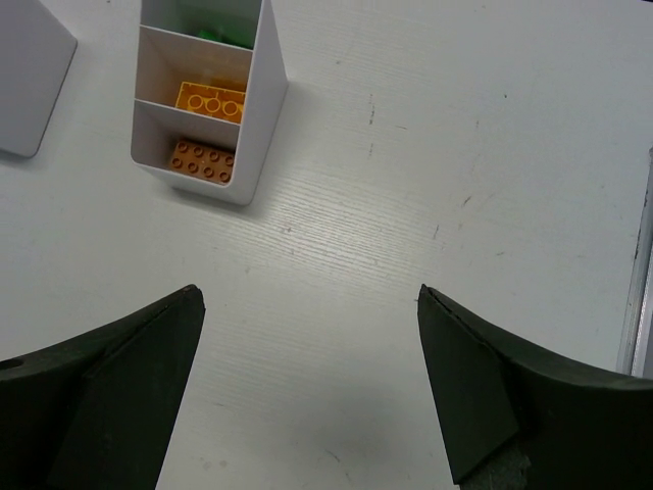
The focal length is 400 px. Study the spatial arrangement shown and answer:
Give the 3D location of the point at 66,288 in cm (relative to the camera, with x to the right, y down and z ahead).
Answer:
(-26.2, 3.7, 39.8)

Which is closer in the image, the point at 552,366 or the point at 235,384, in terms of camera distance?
the point at 552,366

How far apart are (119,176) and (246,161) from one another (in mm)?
159

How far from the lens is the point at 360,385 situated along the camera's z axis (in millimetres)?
373

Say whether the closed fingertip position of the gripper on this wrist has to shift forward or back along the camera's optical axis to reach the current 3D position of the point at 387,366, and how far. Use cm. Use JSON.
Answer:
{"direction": "forward", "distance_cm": 22.4}

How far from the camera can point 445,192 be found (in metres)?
0.392

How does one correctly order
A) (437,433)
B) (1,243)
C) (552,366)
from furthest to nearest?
(1,243) > (437,433) > (552,366)

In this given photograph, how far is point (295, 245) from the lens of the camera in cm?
39.3

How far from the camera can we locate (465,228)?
1.270 feet

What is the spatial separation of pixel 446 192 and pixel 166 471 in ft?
1.235

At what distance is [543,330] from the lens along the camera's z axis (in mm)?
371

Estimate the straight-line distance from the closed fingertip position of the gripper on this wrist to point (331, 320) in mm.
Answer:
238

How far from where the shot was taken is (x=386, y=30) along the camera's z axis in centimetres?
41.7

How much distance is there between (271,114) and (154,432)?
329 millimetres

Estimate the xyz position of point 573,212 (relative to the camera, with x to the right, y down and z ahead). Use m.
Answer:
(0.240, -0.037, 0.384)

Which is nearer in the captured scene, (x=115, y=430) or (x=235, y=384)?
(x=115, y=430)

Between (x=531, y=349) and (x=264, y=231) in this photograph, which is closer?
(x=531, y=349)

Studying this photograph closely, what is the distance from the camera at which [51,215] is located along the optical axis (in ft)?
1.340

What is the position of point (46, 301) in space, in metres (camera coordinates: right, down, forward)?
(-0.282, 0.051, 0.397)

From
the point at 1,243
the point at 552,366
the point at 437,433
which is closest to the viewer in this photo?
the point at 552,366

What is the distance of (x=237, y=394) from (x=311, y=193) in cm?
20.6

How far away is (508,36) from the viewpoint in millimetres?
410

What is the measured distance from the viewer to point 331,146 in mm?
404

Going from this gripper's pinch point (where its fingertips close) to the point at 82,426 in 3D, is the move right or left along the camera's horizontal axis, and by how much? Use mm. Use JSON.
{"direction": "left", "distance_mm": 41}

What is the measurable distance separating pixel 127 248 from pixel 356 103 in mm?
275

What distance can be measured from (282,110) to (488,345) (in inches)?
14.56

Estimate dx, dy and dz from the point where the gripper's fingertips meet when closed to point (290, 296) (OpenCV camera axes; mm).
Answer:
(-29, 27, 237)
